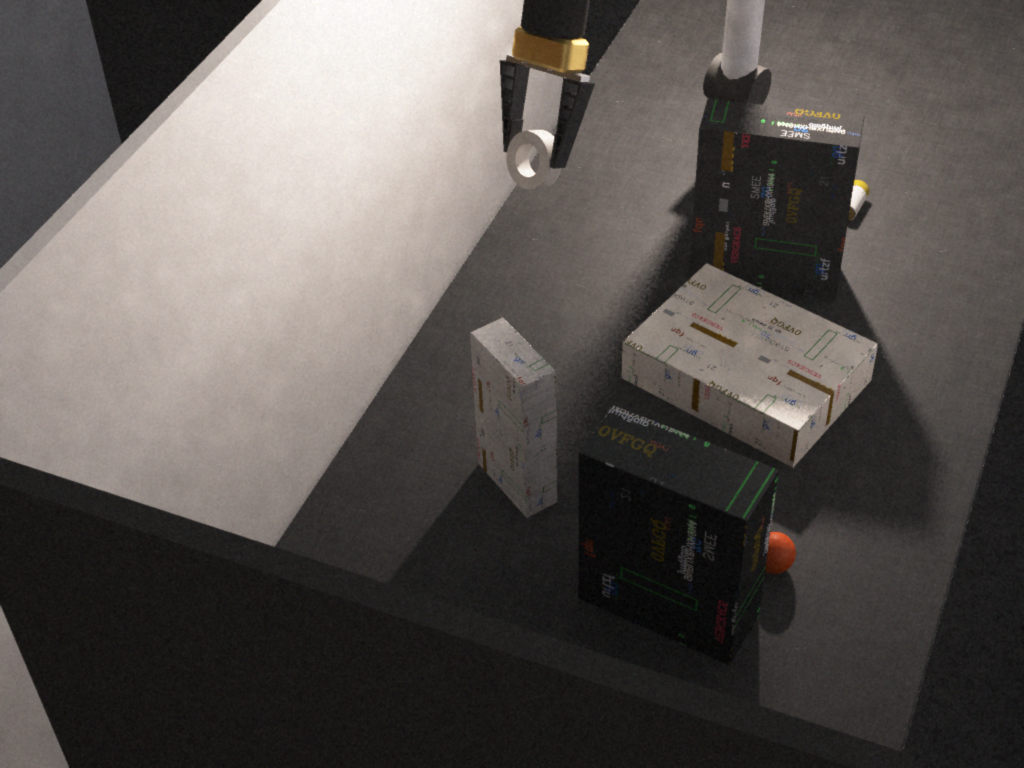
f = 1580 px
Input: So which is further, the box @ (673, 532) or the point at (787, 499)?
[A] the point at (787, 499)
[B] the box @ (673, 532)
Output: A
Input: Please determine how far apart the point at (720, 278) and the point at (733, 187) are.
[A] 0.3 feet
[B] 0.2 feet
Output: A
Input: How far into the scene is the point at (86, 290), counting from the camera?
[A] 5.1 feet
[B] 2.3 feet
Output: A
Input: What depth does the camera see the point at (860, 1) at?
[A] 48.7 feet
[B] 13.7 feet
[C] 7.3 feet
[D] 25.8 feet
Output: C
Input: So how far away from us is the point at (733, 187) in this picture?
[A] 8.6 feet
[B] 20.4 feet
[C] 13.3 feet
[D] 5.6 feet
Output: D
